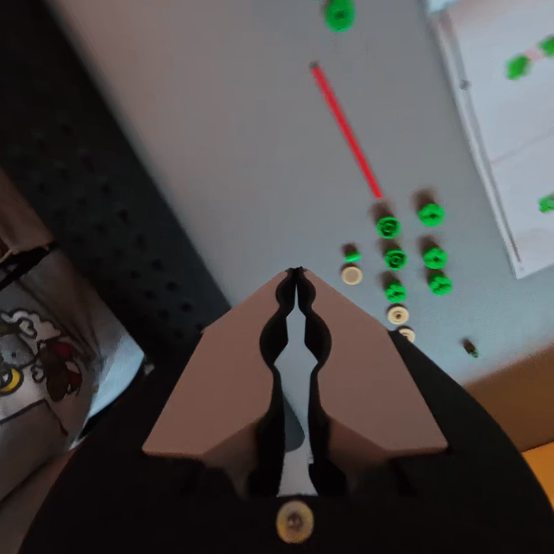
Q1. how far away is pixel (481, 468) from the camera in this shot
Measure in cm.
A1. 5.5 centimetres

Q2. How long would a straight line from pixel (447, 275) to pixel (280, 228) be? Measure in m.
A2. 0.142 metres

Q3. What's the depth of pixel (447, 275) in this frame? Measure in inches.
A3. 10.0 inches

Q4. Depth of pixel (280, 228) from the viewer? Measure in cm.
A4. 26.3 centimetres

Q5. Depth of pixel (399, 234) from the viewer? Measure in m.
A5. 0.248 metres

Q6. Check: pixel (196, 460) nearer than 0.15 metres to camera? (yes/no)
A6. yes

